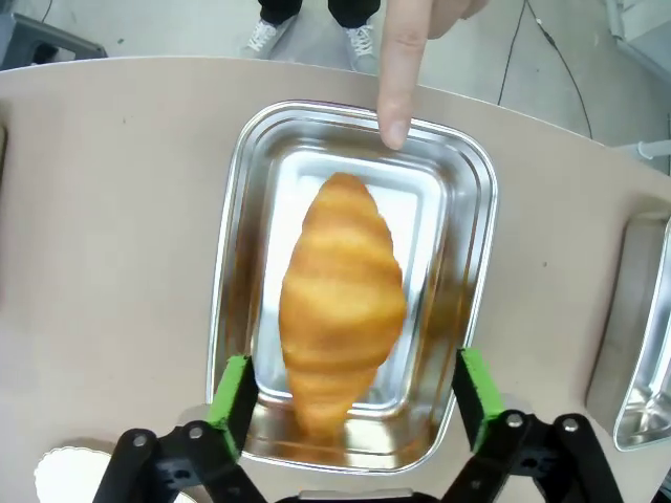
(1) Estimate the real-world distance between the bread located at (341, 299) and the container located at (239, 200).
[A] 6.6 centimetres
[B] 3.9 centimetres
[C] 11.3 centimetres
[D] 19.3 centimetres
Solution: A
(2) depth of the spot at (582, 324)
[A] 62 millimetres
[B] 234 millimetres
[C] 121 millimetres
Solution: B
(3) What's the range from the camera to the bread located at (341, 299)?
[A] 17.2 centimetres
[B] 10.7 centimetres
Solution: A
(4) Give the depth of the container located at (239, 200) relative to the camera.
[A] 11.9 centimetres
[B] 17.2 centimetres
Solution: B
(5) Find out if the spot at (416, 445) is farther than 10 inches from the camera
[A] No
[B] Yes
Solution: A
